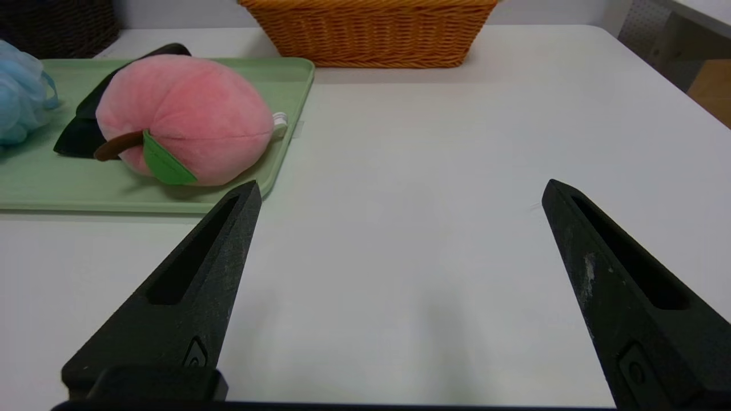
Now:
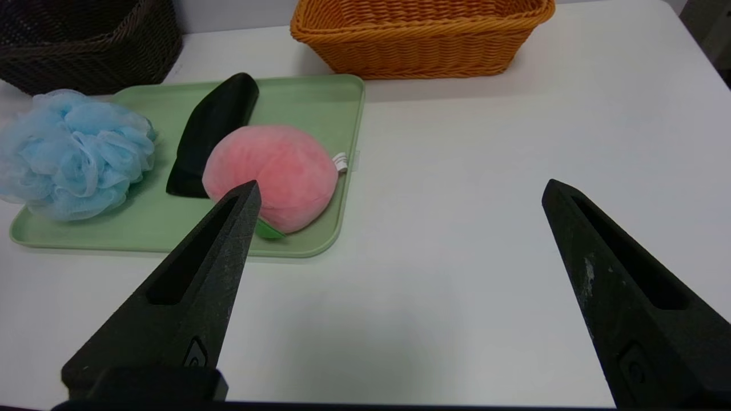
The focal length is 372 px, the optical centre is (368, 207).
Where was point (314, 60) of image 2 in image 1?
[263, 47]
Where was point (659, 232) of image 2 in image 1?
[638, 191]
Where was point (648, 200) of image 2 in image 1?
[620, 163]
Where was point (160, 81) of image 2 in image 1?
[81, 58]
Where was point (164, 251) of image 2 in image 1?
[29, 211]
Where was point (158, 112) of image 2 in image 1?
[69, 83]
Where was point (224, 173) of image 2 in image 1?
[124, 95]
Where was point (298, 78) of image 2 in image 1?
[243, 59]
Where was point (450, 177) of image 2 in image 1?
[405, 143]
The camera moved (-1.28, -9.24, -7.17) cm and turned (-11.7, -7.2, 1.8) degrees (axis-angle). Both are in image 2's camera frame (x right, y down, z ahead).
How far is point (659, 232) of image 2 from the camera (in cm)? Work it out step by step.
Match in image 1: (638, 191)
Lens distortion: small
Corrected for the turn = (638, 191) rotated by (11.7, 7.2, -1.8) degrees = (727, 96)
Shift in y = 96 - 232 = -136 px
Pixels from centre = 96 - 207 = -111 px
Depth = (focal length × move down - pixels from centre × move ahead) / shift = (372 × (-9.24) - (-111) × (-7.17)) / (-136) = (-3437.28 - 795.87) / (-136) = -4233.15 / (-136) = 31.1 cm
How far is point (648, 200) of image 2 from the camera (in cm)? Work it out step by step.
Match in image 1: (620, 163)
Lens distortion: small
Corrected for the turn = (620, 163) rotated by (11.7, 7.2, -1.8) degrees = (708, 63)
Shift in y = 63 - 200 = -137 px
Pixels from centre = 63 - 207 = -144 px
Depth = (focal length × move down - pixels from centre × move ahead) / shift = (372 × (-9.24) - (-144) × (-7.17)) / (-137) = (-3437.28 - 1032.48) / (-137) = -4469.76 / (-137) = 32.6 cm
